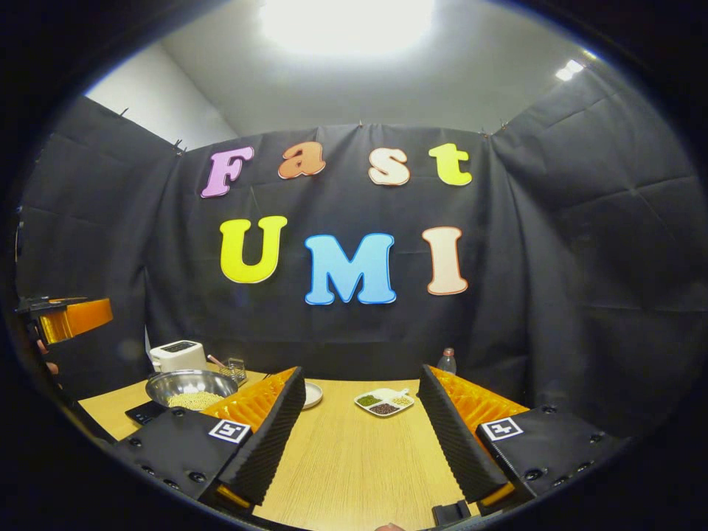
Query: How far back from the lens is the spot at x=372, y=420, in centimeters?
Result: 52.4cm.
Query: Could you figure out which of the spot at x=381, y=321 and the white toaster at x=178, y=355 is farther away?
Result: The spot at x=381, y=321.
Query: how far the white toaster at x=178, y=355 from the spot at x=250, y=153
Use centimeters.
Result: 109.4cm.
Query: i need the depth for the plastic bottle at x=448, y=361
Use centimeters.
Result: 58.3cm.
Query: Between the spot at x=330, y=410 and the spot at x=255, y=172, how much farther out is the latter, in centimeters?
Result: 42.5cm.
